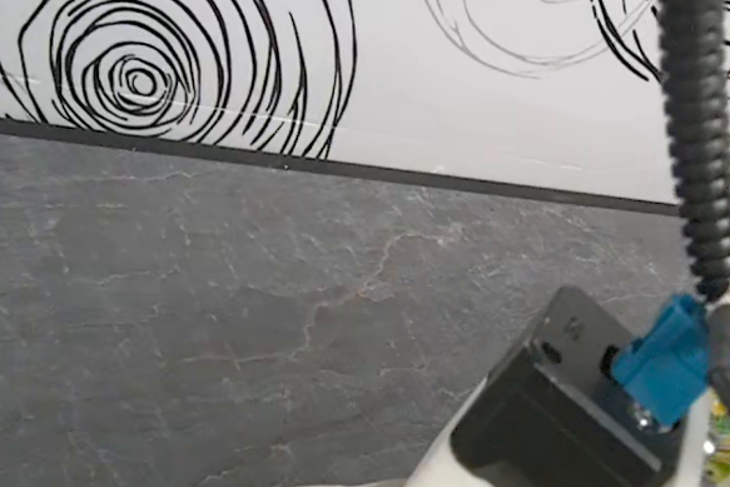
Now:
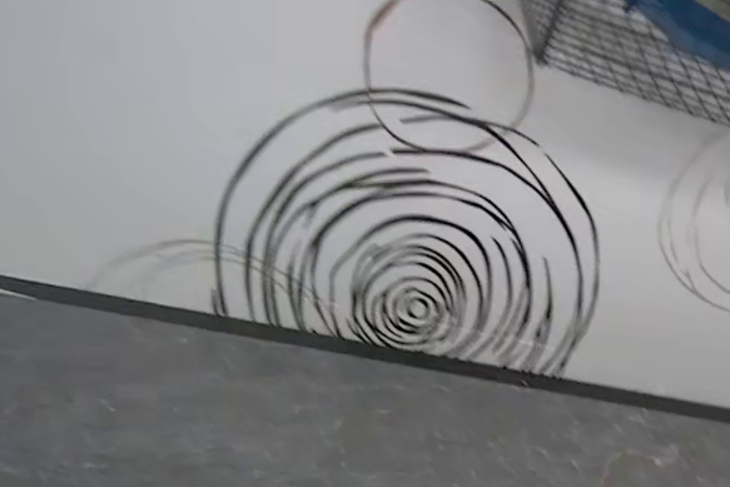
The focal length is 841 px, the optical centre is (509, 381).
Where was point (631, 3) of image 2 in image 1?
out of view
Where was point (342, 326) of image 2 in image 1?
[46, 108]
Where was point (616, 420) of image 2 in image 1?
[392, 199]
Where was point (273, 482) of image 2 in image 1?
out of view
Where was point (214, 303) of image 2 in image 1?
out of view
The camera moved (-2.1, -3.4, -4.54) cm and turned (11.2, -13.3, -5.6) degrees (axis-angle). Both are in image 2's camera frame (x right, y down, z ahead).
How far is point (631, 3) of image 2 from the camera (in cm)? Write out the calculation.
Same point in image 1: out of view, so can't triangulate
Estimated depth ≈ 48.1 cm
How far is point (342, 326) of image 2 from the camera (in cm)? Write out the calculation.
Same point in image 1: (46, 108)
Lens distortion: small, but non-square pixels can throw off triangulation
Estimated depth ≈ 71.2 cm
